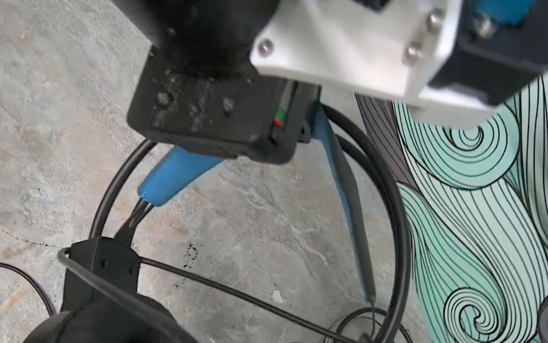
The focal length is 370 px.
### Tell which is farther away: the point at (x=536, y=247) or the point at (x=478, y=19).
point at (x=536, y=247)

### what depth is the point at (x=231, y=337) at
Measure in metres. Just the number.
0.472

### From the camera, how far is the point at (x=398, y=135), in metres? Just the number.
0.744

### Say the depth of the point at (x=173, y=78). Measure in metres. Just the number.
0.158

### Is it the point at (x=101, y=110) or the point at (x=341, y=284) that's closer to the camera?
point at (x=101, y=110)

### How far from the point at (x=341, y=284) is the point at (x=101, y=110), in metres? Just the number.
0.425

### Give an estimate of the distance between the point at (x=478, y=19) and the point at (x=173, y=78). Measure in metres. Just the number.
0.110

